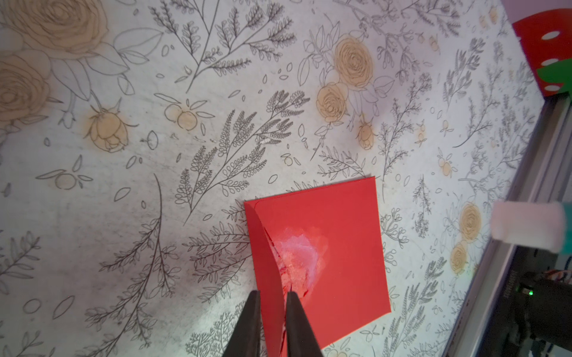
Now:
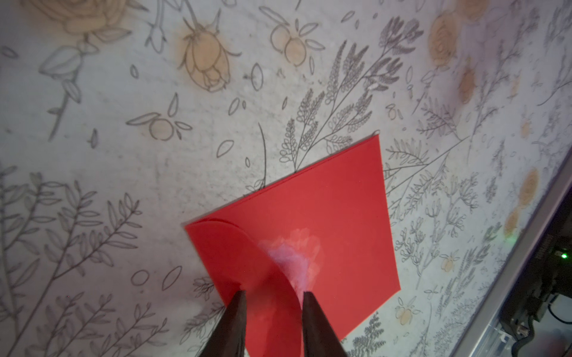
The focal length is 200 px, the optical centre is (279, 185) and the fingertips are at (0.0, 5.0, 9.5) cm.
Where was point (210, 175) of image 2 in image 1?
[108, 216]
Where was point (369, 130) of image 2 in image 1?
[266, 175]
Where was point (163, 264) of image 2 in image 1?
[56, 294]
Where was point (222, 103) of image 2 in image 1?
[121, 160]
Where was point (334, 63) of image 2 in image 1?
[224, 126]
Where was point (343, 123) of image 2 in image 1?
[238, 170]
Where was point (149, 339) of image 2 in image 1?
out of view
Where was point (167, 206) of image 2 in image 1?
[65, 242]
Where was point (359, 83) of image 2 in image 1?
[251, 139]
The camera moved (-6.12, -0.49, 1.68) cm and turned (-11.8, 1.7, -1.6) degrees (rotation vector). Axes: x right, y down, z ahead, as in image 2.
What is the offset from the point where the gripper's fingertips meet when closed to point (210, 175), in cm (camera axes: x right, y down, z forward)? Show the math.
Same point in image 1: (108, 216)
Lens distortion: small
With the camera's turn undone = (108, 216) rotated by (11.8, -1.7, 1.6) degrees = (99, 170)
Disparity in x = 99 - 210 = -111 px
Pixels from centre = 99 - 279 = -180 px
Depth = (focal length * move right - pixels from centre * move ahead) / disparity = (200 * (-6.12) - (-180) * 1.68) / (-111) = (-1224 - (-302.4)) / (-111) = -921.6 / (-111) = 8.3 cm
Right of the camera = (x - centre x) * depth / focal length = (210 - 279) * 8.3 / 200 = -2.9 cm
Down from the camera = (y - centre y) * depth / focal length = (175 - 185) * 8.3 / 200 = -0.4 cm
From the fingertips = (right, down, depth) - fingertips = (-2.9, -0.4, 8.3) - (0.0, 5.0, 9.5) = (-2.9, -5.4, -1.2) cm
Is that point where the fingertips would close? no
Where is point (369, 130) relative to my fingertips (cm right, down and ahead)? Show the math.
Same point in image 1: (266, 175)
Lens distortion: small
With the camera's turn undone = (266, 175) rotated by (11.8, -1.7, 1.6) degrees = (260, 132)
Disparity in x = 260 - 369 = -109 px
Pixels from centre = 260 - 279 = -19 px
Depth = (focal length * move right - pixels from centre * move ahead) / disparity = (200 * (-6.12) - (-19) * 1.68) / (-109) = (-1224 - (-31.92)) / (-109) = -1192.08 / (-109) = 10.9 cm
Right of the camera ~ 4.9 cm
Down from the camera ~ -2.8 cm
From the fingertips = (right, down, depth) - fingertips = (4.9, -2.8, 10.9) - (0.0, 5.0, 9.5) = (4.9, -7.8, 1.4) cm
Is that point where the fingertips would close? no
